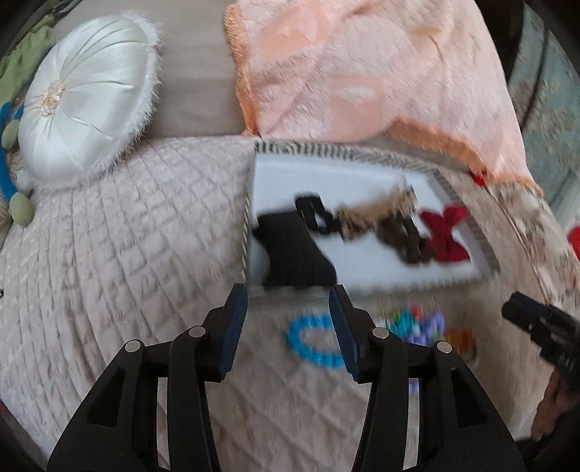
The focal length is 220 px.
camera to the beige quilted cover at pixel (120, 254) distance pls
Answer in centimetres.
20.1 centimetres.
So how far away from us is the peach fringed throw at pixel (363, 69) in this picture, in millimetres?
306 millimetres.
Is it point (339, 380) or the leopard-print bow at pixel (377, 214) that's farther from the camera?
The leopard-print bow at pixel (377, 214).
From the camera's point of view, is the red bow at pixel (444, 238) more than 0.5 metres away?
No.
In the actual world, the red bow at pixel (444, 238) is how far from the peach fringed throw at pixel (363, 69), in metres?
0.322 metres.
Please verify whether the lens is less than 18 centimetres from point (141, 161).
No.
